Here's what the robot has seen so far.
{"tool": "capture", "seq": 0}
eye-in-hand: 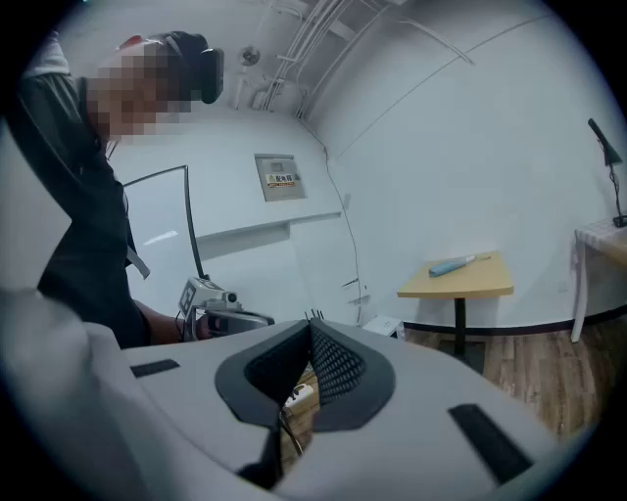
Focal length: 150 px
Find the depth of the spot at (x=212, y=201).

102 cm

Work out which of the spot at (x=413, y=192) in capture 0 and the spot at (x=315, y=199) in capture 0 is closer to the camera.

the spot at (x=413, y=192) in capture 0

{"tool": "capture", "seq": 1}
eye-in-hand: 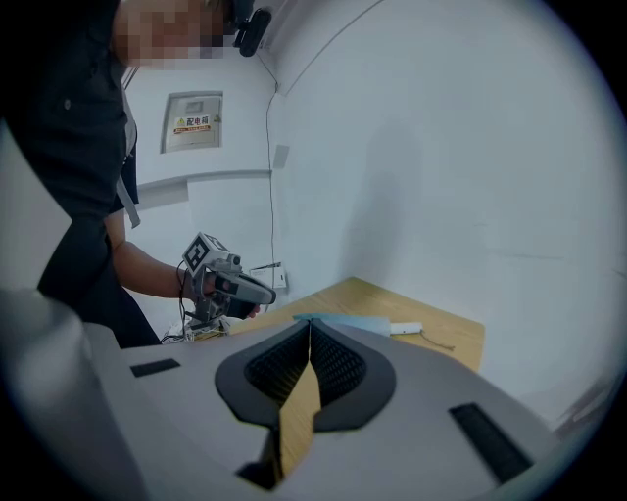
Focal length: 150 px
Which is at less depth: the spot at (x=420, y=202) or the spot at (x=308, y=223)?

the spot at (x=420, y=202)

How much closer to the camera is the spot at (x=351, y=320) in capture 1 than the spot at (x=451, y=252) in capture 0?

54 cm

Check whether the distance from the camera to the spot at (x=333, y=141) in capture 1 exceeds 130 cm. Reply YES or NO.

NO

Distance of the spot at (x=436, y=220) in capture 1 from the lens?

39 cm

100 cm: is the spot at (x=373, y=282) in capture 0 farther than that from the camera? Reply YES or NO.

YES

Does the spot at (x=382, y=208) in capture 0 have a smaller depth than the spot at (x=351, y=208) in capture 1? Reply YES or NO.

NO

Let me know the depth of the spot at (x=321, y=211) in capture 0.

149 cm

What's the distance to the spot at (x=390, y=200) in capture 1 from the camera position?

51 cm

